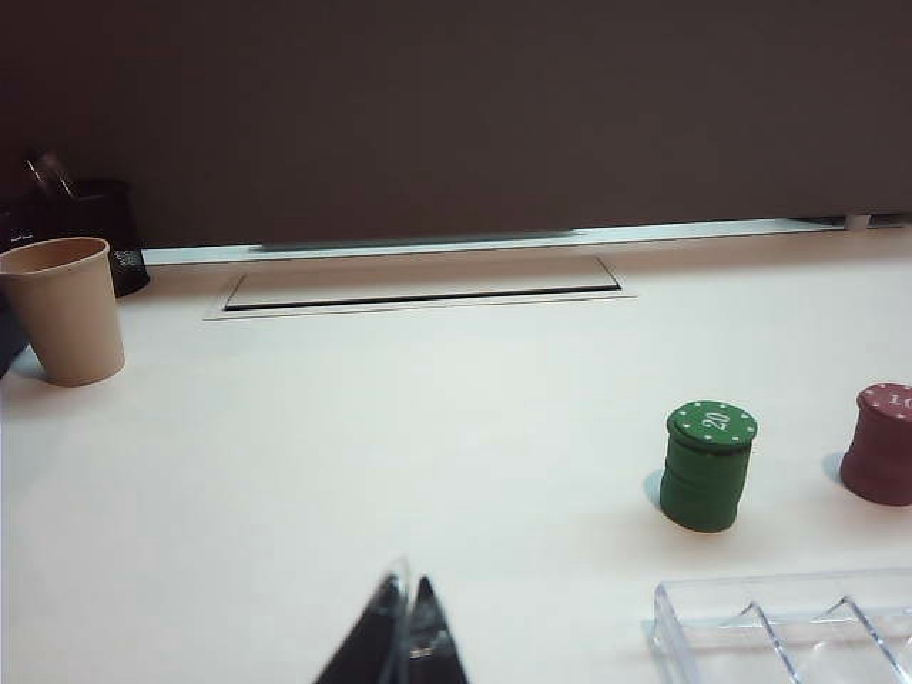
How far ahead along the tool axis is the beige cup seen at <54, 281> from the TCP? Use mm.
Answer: The approach-axis offset between the TCP and the beige cup seen at <54, 281> is 331 mm.
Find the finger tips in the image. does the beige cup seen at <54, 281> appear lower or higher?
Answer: The beige cup seen at <54, 281> is higher in the image.
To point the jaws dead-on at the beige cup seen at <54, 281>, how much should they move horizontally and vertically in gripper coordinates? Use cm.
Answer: The in-plane displacement from the gripper axis to the beige cup seen at <54, 281> amounts to 26.8 cm left and 9.4 cm down.
